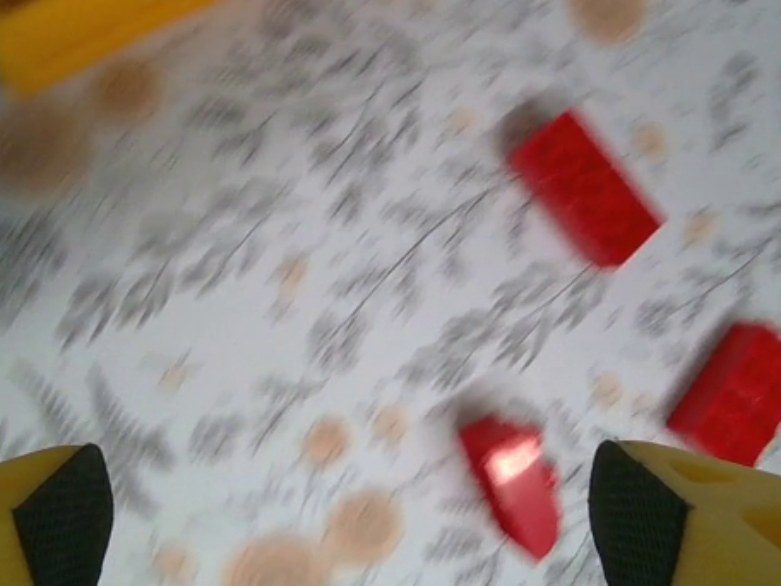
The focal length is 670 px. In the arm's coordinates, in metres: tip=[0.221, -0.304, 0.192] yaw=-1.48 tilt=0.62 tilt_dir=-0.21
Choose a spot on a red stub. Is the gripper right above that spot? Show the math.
Red stub: at (751, 379)
Going straight down, the gripper lands at: (254, 379)
Error right in the image ~ 0.210 m
Error up in the image ~ -0.005 m
Image right, in the arm's axes = (cos(yaw), sin(yaw)) = (cos(-1.48), sin(-1.48)) = (0.091, -0.996)
Image up, in the arm's axes = (-sin(yaw), cos(yaw)) = (0.996, 0.091)
Move = error right * image right + error up * image up = 0.210 * (0.091, -0.996) + (-0.005) * (0.996, 0.091) = (0.014, -0.210) m
New position = tip + move = (0.221, -0.304) + (0.014, -0.210) = (0.235, -0.514) m
Length of the move = sqrt(0.014**2 + (-0.210)**2) = 0.210 m
Lined up (within 0.02 m)? 0.210 >= 0.02, so no
